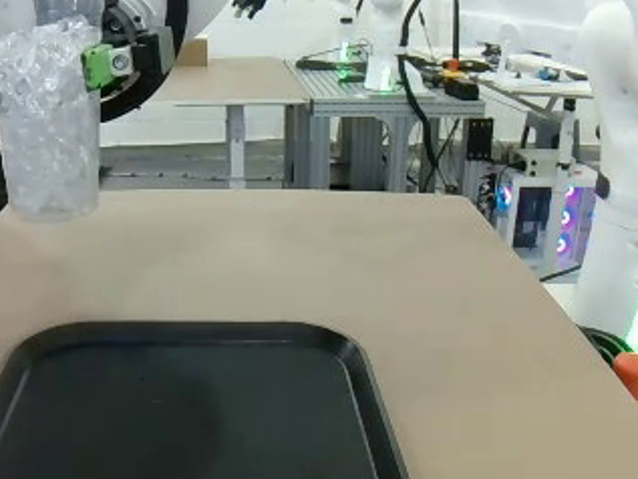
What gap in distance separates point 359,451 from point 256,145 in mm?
3877

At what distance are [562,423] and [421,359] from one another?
0.12m

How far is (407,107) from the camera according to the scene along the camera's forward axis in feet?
7.50

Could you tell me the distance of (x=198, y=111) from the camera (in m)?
4.38

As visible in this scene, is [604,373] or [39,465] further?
[604,373]

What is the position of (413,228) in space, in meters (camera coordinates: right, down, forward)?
(0.106, -0.013, 0.814)

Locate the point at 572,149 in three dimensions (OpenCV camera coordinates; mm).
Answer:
(1041, -372, 2865)

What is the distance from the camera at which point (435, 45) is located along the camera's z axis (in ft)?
11.41

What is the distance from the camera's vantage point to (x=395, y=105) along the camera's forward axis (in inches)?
89.72

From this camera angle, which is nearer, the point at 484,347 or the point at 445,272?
the point at 484,347

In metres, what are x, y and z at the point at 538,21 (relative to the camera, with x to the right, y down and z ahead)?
(0.756, -0.738, 2.342)

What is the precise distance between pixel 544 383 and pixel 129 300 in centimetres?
35.3

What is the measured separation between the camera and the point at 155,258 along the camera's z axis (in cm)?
71.0

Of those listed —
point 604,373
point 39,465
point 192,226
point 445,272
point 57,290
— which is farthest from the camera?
point 192,226

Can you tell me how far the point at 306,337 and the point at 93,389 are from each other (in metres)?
0.17

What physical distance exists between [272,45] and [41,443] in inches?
146.10

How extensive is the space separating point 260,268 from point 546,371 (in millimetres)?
288

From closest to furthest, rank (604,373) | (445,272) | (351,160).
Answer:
(604,373) < (445,272) < (351,160)

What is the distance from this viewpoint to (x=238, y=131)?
2.57 metres

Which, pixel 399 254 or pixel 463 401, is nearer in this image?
pixel 463 401

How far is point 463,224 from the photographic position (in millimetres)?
837

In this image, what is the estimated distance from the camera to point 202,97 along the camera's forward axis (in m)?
2.35

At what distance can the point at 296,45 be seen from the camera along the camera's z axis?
12.951 ft
